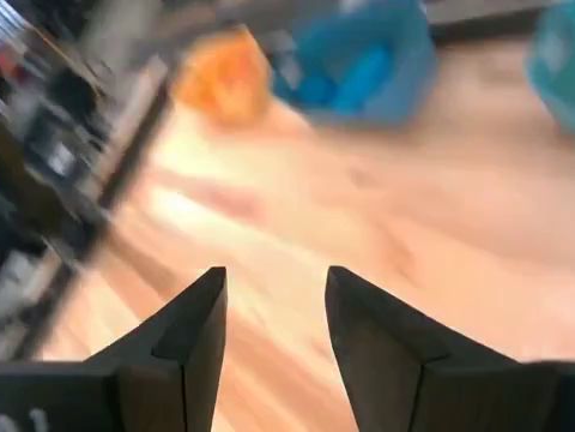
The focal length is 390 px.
(1) I need the offset from my fingertips to the blue bin at column 574, row 59 along my own left/right, up/down and forward/back axes.
Solution: 21.1 cm right / 6.5 cm up / 18.3 cm forward.
